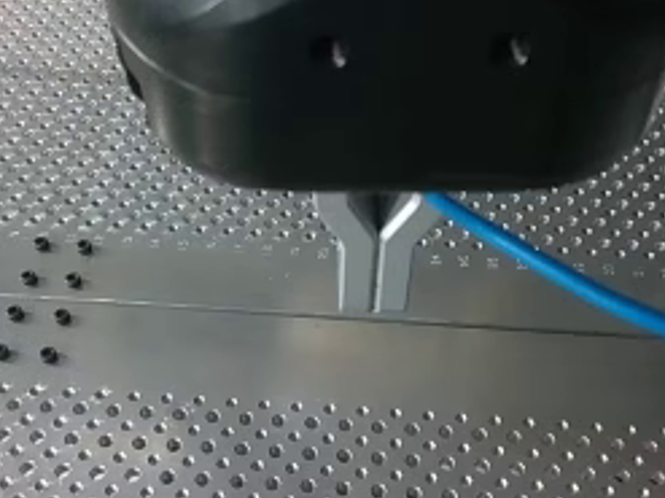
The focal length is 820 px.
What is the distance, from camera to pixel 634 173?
64.2cm

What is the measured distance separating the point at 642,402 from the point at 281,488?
0.228 metres

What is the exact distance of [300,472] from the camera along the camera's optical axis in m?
0.470

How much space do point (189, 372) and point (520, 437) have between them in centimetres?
20.5

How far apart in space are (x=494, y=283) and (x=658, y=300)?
11.0 centimetres

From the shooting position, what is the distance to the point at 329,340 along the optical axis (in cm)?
52.9

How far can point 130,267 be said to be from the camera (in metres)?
0.563

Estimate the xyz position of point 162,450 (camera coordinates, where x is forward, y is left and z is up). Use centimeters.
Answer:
(47.4, 9.9, -11.8)

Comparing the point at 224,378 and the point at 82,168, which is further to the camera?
the point at 82,168

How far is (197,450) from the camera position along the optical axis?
475 mm

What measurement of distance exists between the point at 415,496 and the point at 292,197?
24.4 centimetres

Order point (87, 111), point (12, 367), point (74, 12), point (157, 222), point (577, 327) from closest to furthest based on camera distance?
1. point (12, 367)
2. point (577, 327)
3. point (157, 222)
4. point (87, 111)
5. point (74, 12)

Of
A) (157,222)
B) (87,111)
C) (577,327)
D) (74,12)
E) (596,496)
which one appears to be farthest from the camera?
(74,12)

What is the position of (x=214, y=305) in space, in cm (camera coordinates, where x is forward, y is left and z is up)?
(54.4, 7.9, -3.8)

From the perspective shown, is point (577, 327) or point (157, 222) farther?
point (157, 222)

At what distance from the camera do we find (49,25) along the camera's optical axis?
742mm

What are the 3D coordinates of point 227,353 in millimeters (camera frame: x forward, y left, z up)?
(520, 67, -67)

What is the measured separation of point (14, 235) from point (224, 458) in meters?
0.234

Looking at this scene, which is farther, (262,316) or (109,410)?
(262,316)

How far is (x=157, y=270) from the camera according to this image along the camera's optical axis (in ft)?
1.842

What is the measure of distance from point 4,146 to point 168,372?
0.254 meters

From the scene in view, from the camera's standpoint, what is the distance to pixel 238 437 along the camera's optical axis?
18.96 inches

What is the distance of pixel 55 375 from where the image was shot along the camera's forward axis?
1.656ft
